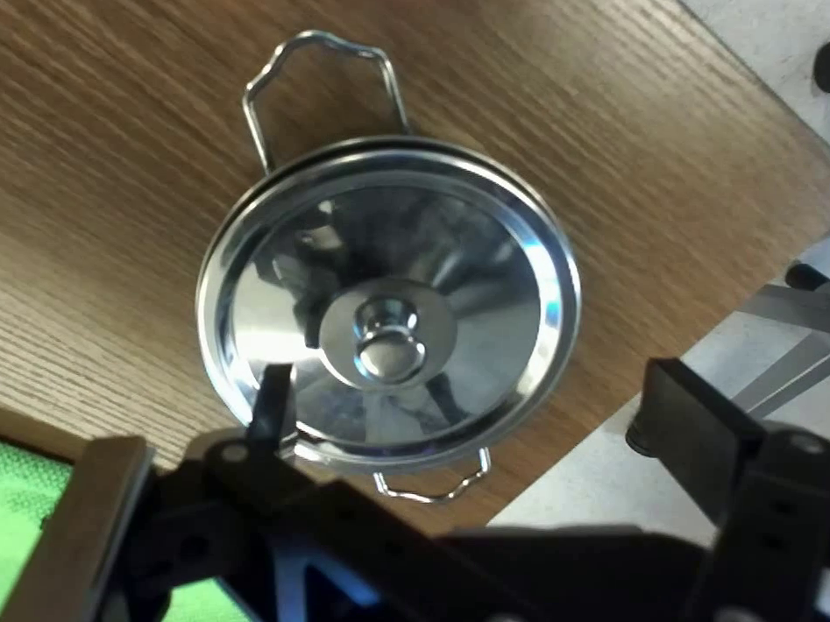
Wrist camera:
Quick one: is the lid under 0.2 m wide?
yes
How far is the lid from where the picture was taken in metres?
0.164 m
